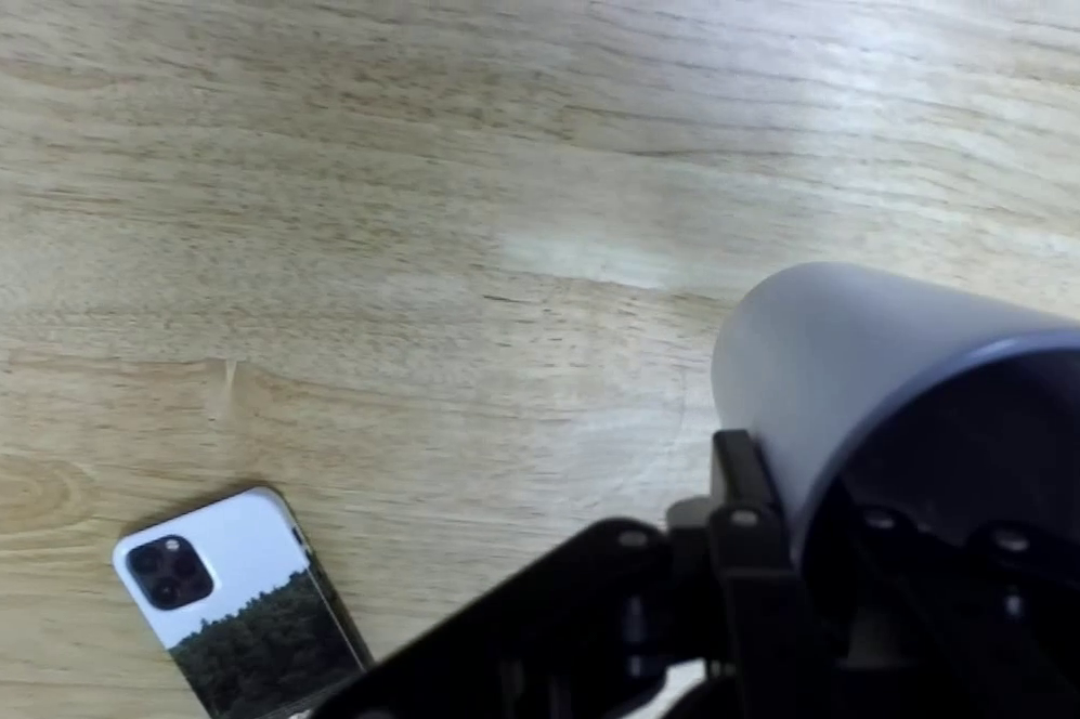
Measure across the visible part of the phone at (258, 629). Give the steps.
Actual size ≈ 7.7 cm
Edges: (184, 675), (330, 585)
Size in pixels = √((330 - 184)² + (675 - 585)²) = 172 px
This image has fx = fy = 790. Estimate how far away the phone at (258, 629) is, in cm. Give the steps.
Depth = focal length × actual size / size in pixels = 790 × 7.7 / 172 = 35.4 cm
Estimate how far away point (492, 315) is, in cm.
32.3
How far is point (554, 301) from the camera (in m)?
0.323
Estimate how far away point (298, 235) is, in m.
0.309
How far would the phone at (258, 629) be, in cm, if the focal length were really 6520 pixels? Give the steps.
Depth = focal length × actual size / size in pixels = 6520 × 7.7 / 172 = 291.9 cm
